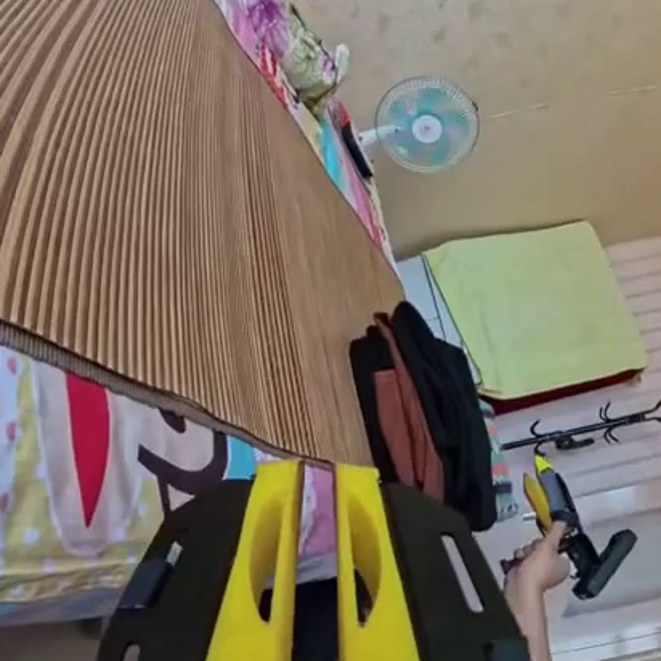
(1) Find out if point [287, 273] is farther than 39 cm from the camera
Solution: Yes.
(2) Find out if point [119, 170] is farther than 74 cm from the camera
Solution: No.
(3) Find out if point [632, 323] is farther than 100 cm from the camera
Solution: Yes.
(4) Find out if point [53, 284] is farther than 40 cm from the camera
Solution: No.
